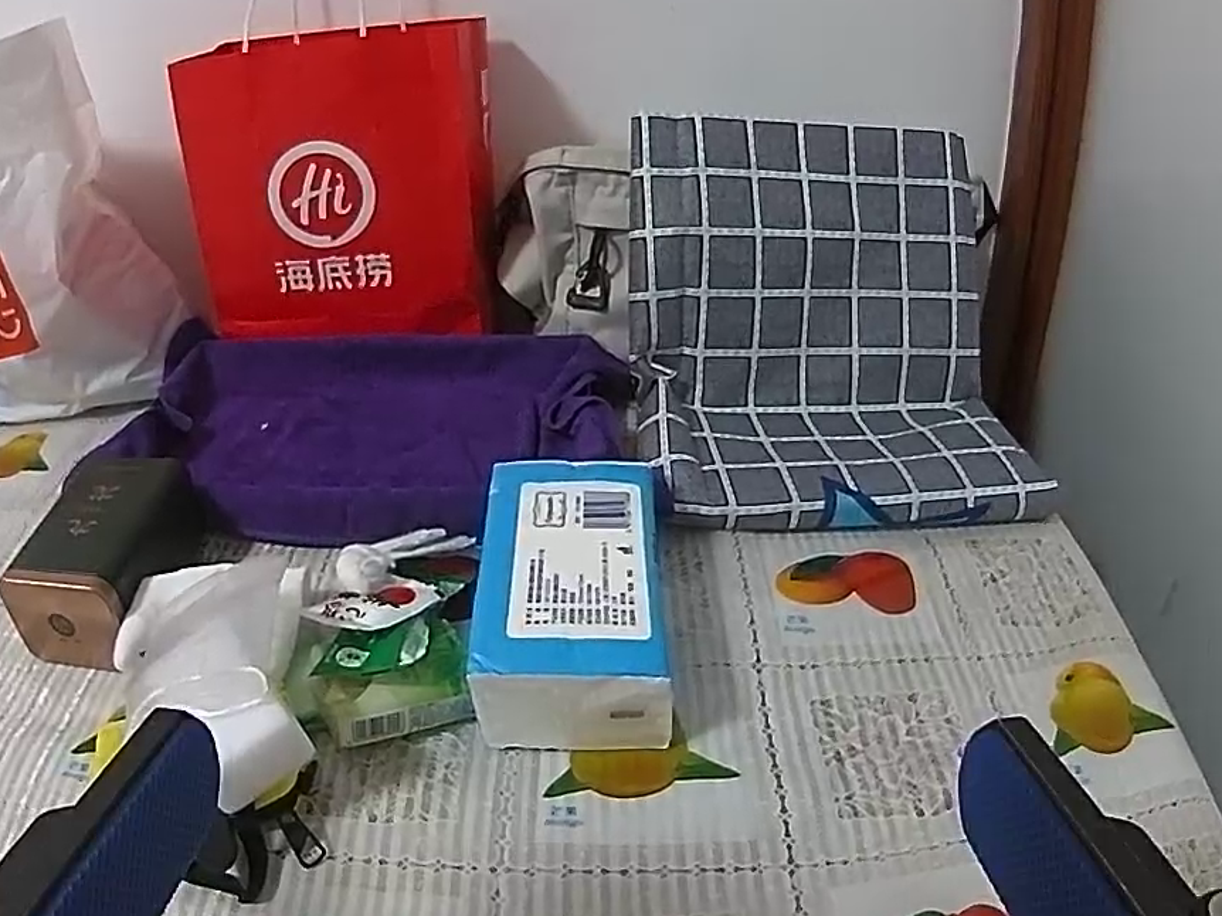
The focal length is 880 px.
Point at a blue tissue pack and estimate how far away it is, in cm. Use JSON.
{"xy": [569, 620], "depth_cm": 38.8}
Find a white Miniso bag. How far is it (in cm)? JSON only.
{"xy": [48, 306], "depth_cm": 56.8}
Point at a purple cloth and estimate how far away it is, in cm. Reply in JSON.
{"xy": [325, 441], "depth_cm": 61.3}
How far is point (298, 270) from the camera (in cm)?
64.9
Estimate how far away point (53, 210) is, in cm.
53.5
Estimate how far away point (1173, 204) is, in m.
0.54
